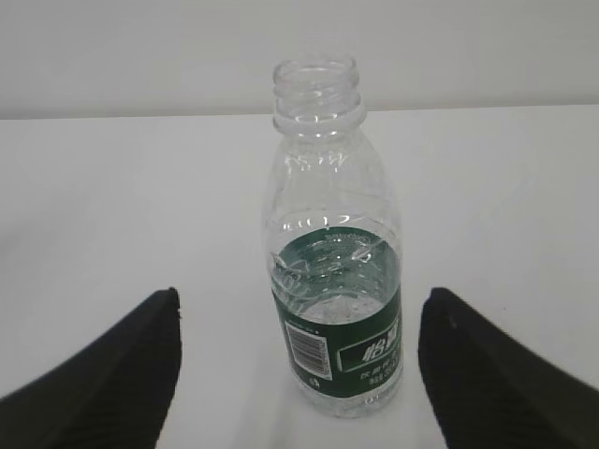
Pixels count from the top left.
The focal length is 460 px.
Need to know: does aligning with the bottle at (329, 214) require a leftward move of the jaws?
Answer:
no
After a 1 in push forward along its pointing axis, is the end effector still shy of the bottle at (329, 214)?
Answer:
yes
